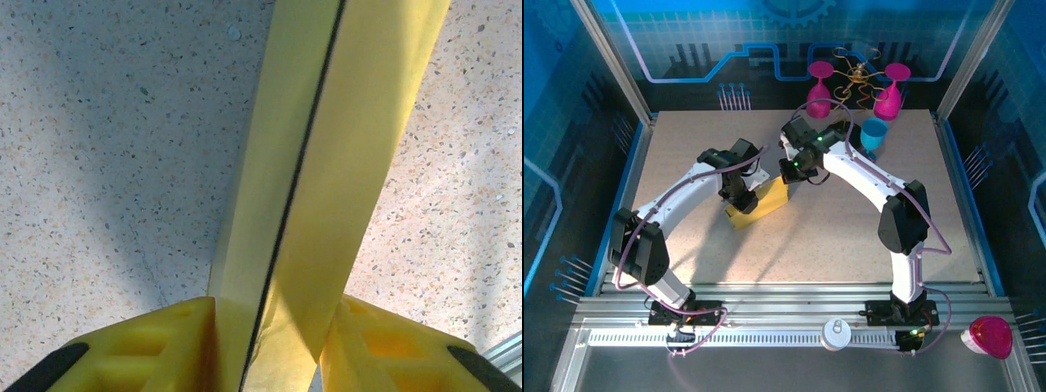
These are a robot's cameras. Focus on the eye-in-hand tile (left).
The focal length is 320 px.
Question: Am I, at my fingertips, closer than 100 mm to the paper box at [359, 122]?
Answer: Yes.

